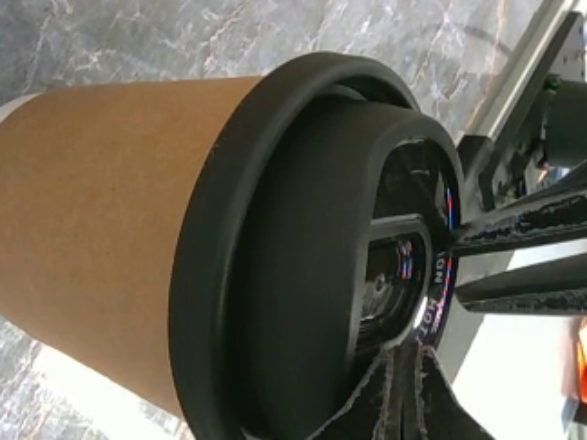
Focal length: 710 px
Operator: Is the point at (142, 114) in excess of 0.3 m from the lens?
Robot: no
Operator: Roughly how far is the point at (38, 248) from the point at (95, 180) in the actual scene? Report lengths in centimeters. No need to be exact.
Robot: 2 cm
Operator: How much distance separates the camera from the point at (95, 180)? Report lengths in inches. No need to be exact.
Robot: 5 in
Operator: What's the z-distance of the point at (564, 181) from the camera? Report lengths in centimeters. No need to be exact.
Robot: 15 cm
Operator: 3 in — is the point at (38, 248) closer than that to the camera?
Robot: no
